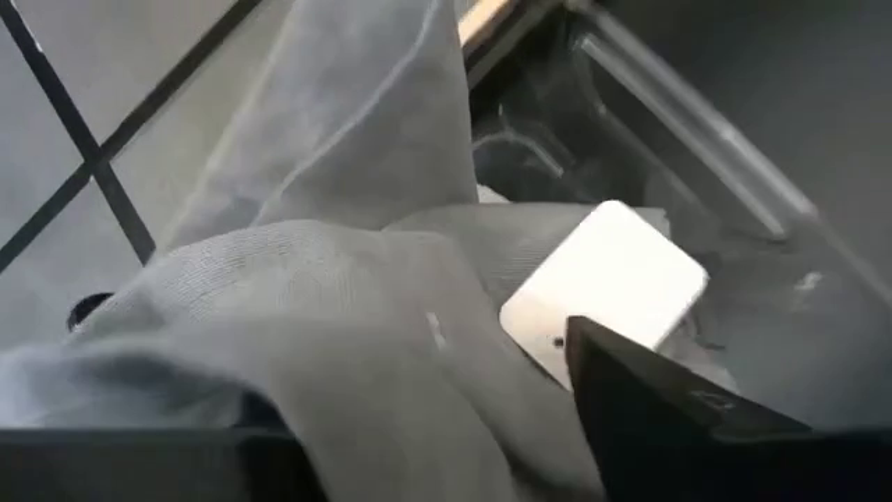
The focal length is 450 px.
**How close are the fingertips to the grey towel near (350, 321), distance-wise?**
0.037 m away.

